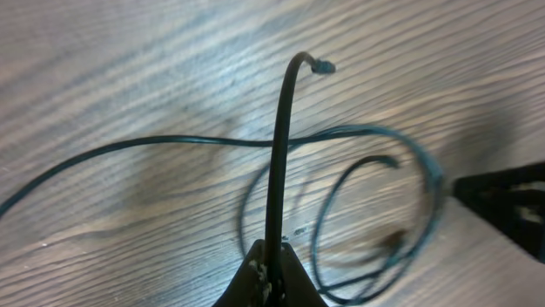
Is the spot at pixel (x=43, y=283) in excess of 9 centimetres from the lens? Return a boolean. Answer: True
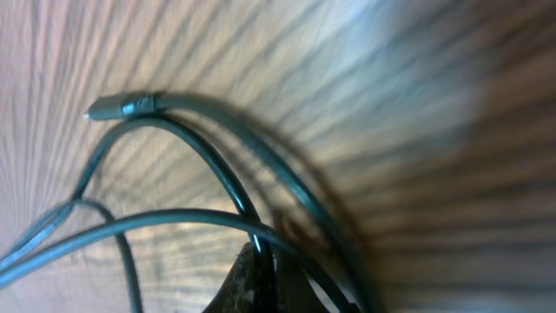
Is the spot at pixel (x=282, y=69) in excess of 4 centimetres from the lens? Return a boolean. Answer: True
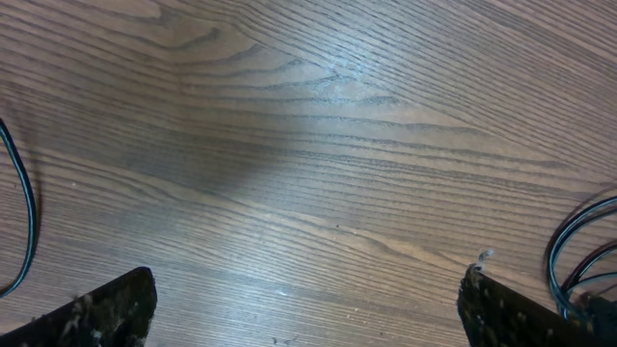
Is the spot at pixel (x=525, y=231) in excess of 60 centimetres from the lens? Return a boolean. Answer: False
